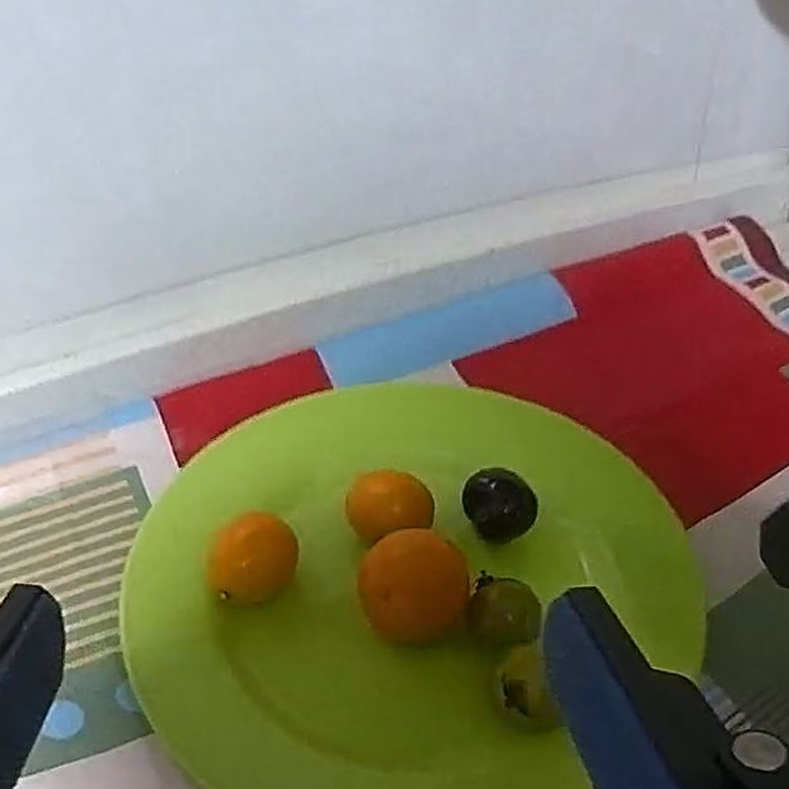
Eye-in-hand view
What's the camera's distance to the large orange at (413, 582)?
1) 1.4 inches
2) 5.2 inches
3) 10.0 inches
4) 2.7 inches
3) 10.0 inches
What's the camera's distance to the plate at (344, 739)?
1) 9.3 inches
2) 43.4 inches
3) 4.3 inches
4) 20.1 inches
1) 9.3 inches
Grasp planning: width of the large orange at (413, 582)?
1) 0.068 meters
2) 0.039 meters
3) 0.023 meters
2) 0.039 meters
